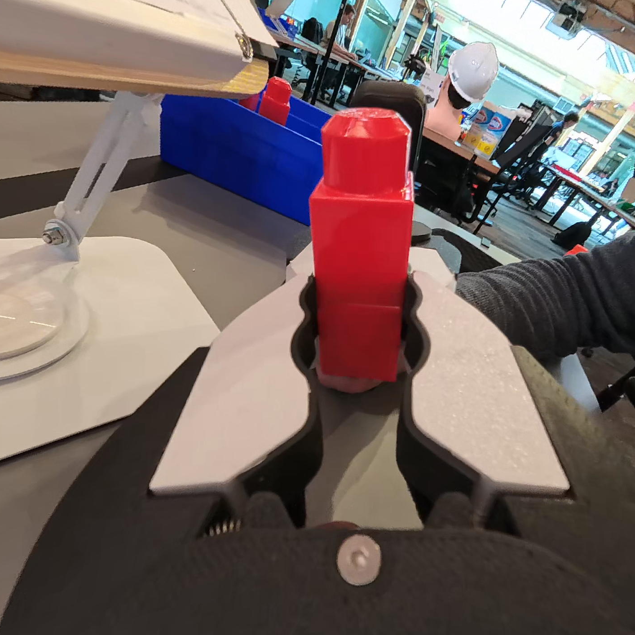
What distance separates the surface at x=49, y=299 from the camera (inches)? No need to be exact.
It's 10 in away.
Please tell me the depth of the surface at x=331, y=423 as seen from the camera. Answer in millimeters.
Approximately 253 mm.
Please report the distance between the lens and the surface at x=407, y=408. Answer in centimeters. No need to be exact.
Maybe 7 cm.
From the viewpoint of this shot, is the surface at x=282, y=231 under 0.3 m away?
no
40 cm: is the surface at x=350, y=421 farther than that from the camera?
no
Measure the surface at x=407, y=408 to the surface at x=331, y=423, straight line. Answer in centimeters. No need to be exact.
It's about 19 cm.
